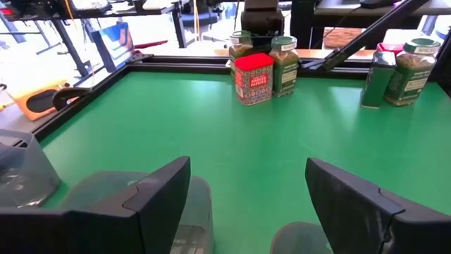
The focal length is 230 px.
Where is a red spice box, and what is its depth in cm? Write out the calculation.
Pixel: (254, 64)
Edges: (254, 54), (255, 103)
Apparent span = sqrt((255 - 254)**2 + (103 - 54)**2) = 49 px
True span ~ 9.1 cm
Depth = focal length * true span / apparent span = 230 * 9.1 / 49 = 42.7 cm
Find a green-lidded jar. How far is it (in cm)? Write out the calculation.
Pixel: (416, 60)
Edges: (396, 63), (426, 78)
Apparent span = sqrt((426 - 396)**2 + (78 - 63)**2) = 34 px
True span ~ 5.2 cm
Depth = focal length * true span / apparent span = 230 * 5.2 / 34 = 35.2 cm
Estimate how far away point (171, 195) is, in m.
0.078
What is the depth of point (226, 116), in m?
0.426
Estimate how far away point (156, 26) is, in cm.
317.8
